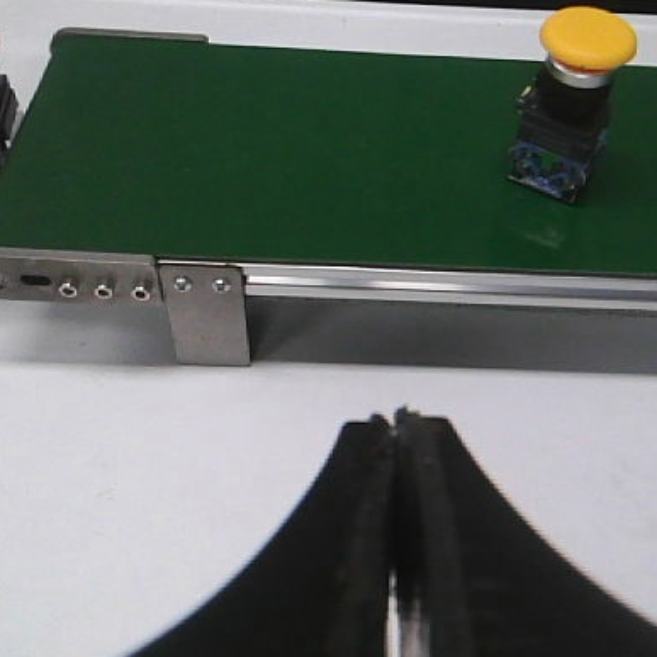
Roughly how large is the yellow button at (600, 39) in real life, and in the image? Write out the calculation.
Actual span ≈ 3.7 cm
Opposite edges: (542, 39), (635, 39)
Span in the image = 635 - 542 = 93 px
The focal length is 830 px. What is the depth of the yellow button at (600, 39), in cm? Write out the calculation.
Distance from the camera = focal length * actual span / span in the image = 830 * 3.7 / 93 = 33.0 cm
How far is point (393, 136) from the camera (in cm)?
39.8
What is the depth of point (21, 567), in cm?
32.3
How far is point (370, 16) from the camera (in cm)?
58.6
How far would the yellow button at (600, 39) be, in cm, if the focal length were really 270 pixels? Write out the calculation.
Distance from the camera = focal length * actual span / span in the image = 270 * 3.7 / 93 = 10.7 cm
